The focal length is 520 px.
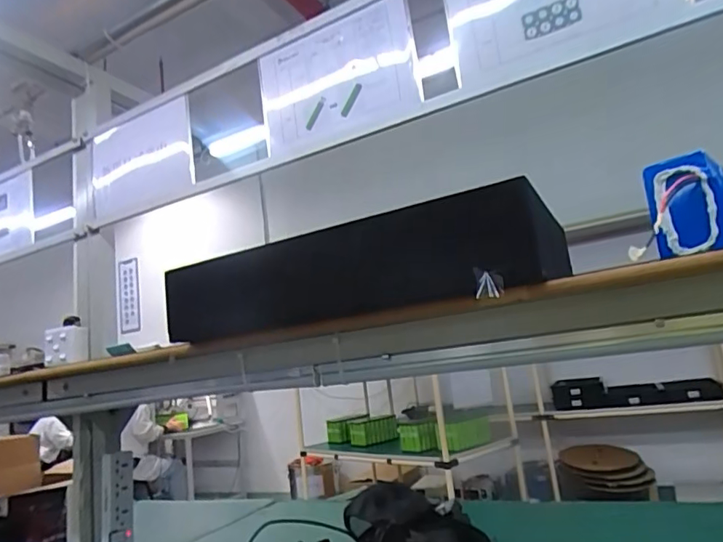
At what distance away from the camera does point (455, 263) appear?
0.639 metres

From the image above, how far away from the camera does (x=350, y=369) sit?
72.7 cm

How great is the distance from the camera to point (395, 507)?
3.250 feet

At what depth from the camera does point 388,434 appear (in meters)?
2.811

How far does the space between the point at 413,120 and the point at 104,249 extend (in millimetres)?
791

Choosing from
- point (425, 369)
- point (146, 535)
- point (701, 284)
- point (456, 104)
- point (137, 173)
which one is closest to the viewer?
point (701, 284)

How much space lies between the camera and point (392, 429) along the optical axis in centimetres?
284.0

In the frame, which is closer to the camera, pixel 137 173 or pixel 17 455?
pixel 137 173

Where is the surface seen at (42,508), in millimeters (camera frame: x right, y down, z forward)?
(-816, 607, 1330)

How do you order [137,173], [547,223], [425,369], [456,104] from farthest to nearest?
[137,173] → [456,104] → [425,369] → [547,223]

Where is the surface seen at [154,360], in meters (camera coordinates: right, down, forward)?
(-0.347, 0.149, 0.872)

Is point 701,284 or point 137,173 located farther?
point 137,173

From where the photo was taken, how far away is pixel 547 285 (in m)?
0.578

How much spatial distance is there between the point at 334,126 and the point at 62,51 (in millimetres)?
762

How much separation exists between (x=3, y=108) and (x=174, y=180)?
56.8cm

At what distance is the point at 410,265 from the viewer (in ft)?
2.148

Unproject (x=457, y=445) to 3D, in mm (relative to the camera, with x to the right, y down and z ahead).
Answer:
(448, 811, 2419)

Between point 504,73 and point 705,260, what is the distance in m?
0.362

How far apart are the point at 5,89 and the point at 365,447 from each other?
227.0 centimetres

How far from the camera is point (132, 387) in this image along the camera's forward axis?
3.023 ft

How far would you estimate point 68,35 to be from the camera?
3.883 feet

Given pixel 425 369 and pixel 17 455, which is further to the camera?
pixel 17 455

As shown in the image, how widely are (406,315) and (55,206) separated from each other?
41.99 inches
